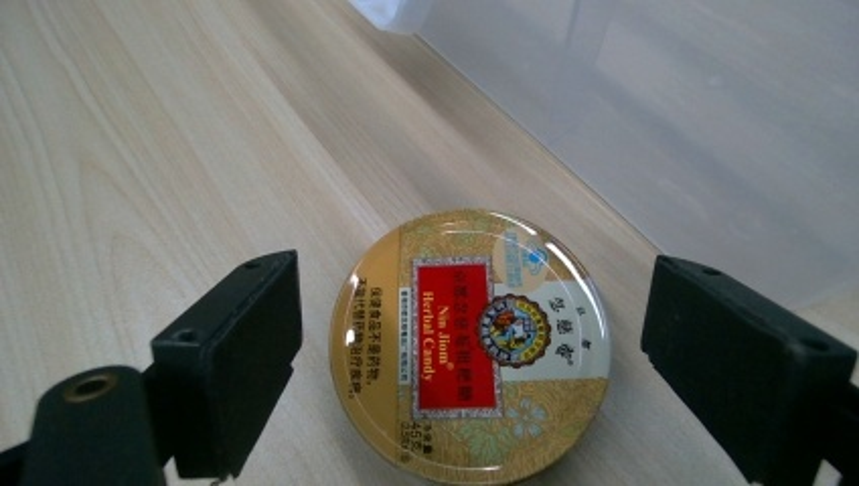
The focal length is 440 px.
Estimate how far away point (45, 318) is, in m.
0.145
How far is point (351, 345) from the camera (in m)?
0.111
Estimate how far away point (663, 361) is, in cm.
8.9
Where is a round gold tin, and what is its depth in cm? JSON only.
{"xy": [471, 337], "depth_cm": 11.0}
